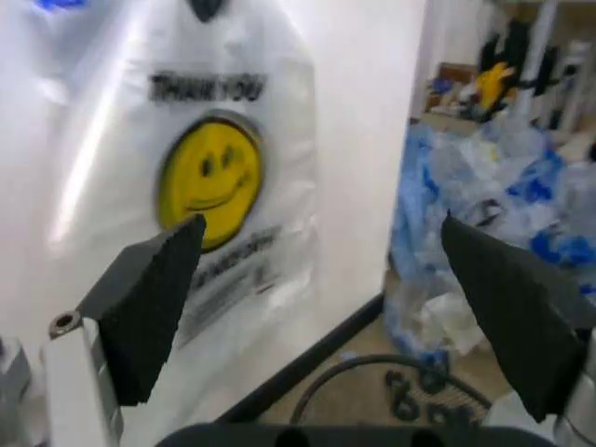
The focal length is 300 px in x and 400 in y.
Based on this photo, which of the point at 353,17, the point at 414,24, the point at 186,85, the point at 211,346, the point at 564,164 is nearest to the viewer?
the point at 186,85

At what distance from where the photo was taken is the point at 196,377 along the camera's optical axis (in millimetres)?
353

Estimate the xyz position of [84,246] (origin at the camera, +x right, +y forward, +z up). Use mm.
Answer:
(-171, 242, -13)

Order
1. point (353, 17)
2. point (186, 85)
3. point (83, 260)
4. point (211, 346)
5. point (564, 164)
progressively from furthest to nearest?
point (564, 164), point (353, 17), point (211, 346), point (186, 85), point (83, 260)

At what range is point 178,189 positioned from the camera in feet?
1.001

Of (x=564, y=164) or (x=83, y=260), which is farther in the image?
(x=564, y=164)

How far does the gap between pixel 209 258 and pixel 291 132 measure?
0.177 metres

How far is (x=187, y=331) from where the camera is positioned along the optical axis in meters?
0.342

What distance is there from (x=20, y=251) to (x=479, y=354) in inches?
34.45

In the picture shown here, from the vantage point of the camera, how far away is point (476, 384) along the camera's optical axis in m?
0.681

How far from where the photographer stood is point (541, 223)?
0.787 metres

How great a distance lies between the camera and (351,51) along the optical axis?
51.0 centimetres

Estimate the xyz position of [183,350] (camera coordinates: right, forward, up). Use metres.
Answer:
(-0.126, 0.340, -0.106)

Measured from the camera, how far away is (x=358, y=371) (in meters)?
0.688

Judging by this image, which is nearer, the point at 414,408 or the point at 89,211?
the point at 89,211

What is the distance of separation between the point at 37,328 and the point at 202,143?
217mm

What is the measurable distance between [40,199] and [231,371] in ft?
1.084

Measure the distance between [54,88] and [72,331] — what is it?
275 millimetres

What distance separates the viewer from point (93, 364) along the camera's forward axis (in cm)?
6.5

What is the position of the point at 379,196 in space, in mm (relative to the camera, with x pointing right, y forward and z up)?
(192, 695, 50)

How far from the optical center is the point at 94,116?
248mm

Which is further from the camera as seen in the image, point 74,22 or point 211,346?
point 211,346

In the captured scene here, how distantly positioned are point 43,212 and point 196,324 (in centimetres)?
17.2
